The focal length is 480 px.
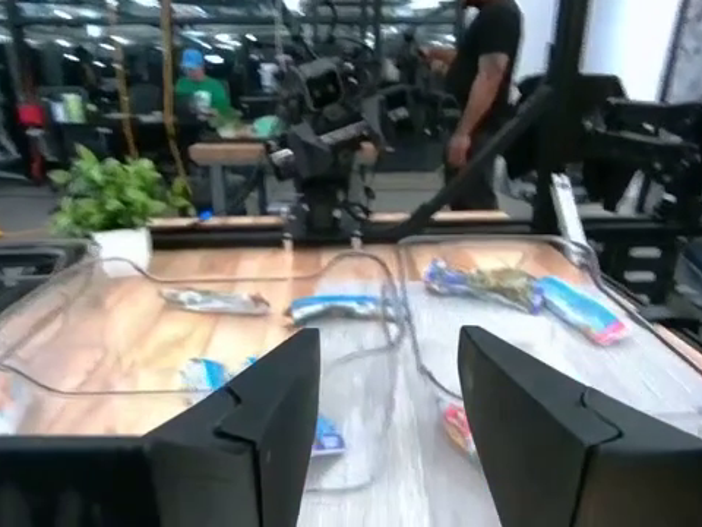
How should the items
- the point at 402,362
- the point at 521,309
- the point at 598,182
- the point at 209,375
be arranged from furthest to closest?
1. the point at 598,182
2. the point at 521,309
3. the point at 402,362
4. the point at 209,375

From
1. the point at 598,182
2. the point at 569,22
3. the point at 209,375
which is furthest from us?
the point at 598,182

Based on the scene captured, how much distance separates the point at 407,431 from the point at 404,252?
1.340ft

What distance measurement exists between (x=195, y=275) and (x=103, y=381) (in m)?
0.249

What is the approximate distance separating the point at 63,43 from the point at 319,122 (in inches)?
172.08

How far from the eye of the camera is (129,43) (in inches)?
150.80

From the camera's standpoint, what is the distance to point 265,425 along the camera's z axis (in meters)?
0.063

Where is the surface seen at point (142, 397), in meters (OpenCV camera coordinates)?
(-0.177, 0.113, 0.398)

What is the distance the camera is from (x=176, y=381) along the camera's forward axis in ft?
1.380

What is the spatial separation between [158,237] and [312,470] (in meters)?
0.554

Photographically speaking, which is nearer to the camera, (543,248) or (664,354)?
(664,354)

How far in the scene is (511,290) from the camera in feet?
1.903

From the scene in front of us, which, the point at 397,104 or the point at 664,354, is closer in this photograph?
the point at 664,354

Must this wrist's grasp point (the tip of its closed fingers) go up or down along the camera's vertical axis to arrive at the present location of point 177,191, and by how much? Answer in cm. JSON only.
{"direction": "up", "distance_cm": 12.0}

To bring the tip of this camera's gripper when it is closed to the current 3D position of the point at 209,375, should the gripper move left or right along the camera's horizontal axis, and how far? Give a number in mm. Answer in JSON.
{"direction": "left", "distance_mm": 125}

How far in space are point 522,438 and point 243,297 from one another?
50.7 centimetres

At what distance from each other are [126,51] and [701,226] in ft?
13.913

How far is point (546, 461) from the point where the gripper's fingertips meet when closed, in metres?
0.046

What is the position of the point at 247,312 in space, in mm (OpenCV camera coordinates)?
(-118, 56, 540)

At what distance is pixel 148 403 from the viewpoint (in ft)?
1.285

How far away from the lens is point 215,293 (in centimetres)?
56.8

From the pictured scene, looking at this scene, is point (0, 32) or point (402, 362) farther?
point (0, 32)

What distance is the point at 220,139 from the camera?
2164 millimetres

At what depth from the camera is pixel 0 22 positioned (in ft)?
12.848

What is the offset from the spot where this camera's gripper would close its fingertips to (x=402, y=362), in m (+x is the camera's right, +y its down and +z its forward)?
(0.039, 0.073, 0.338)

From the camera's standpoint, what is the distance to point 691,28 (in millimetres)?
2640

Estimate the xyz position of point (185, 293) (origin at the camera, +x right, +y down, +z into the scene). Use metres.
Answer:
(-0.202, 0.037, 0.574)
